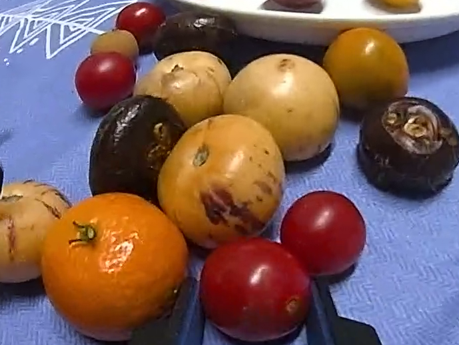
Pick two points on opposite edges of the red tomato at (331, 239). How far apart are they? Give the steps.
Actual size ≈ 2.6 cm
Opposite edges: (296, 201), (354, 263)
Size in pixels = sqrt((354 - 296)^2 + (263 - 201)^2) = 85 px
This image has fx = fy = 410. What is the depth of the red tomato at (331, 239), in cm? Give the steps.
Distance = focal length * actual size / size in pixels = 410 * 2.6 / 85 = 12.5 cm
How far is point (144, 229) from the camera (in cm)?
11.0
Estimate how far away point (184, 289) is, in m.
0.110
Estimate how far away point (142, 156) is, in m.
0.133
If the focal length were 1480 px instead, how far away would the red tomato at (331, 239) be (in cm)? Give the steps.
Distance = focal length * actual size / size in pixels = 1480 * 2.6 / 85 = 45.3 cm
